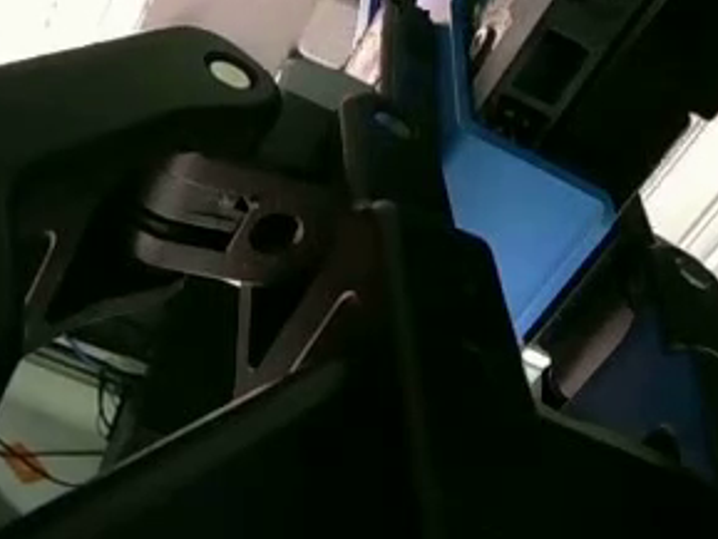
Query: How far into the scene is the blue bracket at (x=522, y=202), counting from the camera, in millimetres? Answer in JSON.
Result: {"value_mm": 130}
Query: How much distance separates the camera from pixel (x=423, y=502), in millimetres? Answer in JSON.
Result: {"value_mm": 71}
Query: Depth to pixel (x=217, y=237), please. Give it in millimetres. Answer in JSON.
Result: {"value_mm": 108}
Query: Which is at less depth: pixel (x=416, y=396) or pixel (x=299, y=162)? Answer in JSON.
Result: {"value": "pixel (x=416, y=396)"}
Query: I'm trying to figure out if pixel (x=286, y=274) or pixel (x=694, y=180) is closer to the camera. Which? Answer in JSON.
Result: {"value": "pixel (x=286, y=274)"}
